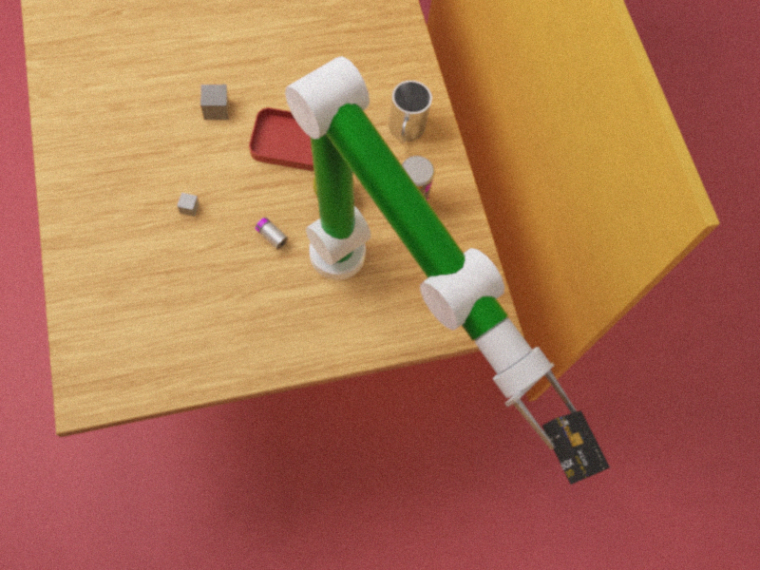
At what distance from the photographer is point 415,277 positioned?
1.55 meters

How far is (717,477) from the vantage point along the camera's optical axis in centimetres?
204.9

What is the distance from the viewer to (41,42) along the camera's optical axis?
1694mm

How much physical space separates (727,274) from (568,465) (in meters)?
1.44

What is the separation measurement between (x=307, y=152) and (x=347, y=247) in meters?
0.30

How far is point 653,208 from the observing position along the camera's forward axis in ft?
4.17

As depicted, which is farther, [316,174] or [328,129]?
[316,174]

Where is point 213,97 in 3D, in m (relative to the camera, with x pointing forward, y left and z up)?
(1.611, 0.342, 0.385)

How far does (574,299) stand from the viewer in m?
1.66

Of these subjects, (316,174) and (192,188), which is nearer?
(316,174)

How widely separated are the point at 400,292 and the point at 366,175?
0.46 metres

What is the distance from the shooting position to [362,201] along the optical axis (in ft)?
5.26

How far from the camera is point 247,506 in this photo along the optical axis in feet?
6.35

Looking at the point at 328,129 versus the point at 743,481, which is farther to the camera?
the point at 743,481

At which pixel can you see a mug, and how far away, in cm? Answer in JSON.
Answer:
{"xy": [409, 102], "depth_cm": 166.4}

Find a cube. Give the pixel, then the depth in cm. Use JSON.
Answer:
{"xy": [215, 102], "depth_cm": 160.7}

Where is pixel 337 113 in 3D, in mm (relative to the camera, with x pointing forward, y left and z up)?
(1098, 59, 240)

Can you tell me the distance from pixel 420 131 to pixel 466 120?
55.9 centimetres

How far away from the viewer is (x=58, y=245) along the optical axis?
151.8 cm
